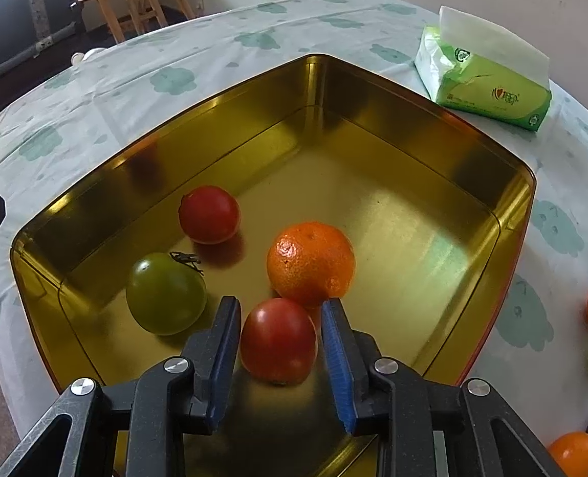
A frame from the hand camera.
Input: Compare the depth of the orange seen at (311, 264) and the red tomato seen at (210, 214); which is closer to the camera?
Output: orange
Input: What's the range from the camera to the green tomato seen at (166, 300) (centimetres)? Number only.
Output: 12.1
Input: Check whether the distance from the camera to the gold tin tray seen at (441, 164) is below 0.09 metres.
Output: no
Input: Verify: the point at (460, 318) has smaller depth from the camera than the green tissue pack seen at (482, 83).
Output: yes
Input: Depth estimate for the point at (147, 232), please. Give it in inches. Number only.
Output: 6.7
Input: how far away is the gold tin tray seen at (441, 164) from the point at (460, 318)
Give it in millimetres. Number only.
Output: 104
